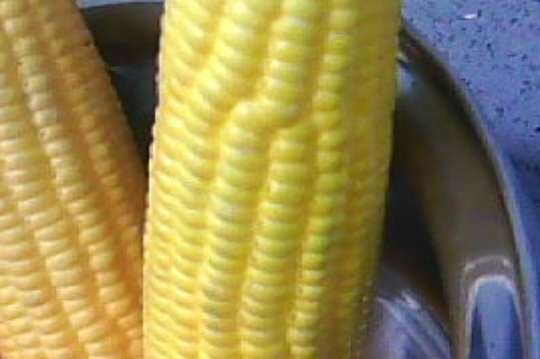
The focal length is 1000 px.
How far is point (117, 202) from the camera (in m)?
0.239
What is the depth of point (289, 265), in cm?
19.1
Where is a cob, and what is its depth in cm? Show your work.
Pixel: (279, 27)
Opposite edges: (160, 93), (391, 110)
Span in the image = √((391 - 160)² + (110 - 93)²) = 232 px
Real span ≈ 4.3 cm
Distance from the camera = focal length × real span / span in the image = 1000 × 4.3 / 232 = 18.5 cm
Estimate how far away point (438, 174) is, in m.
0.194
